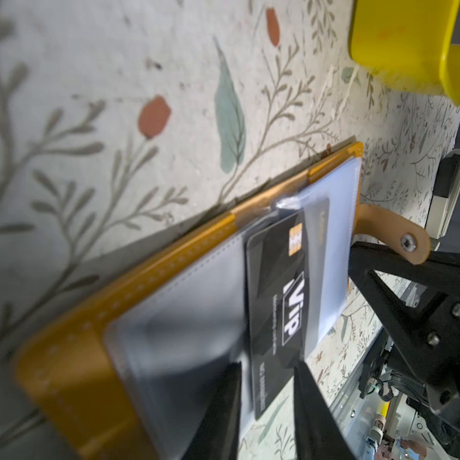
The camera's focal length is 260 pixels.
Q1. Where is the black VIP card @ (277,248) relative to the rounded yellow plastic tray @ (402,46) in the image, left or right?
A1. Left.

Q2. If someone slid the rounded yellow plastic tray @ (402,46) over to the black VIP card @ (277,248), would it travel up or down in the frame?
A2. Down.

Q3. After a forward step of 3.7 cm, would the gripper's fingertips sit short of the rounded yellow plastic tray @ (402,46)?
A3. Yep.

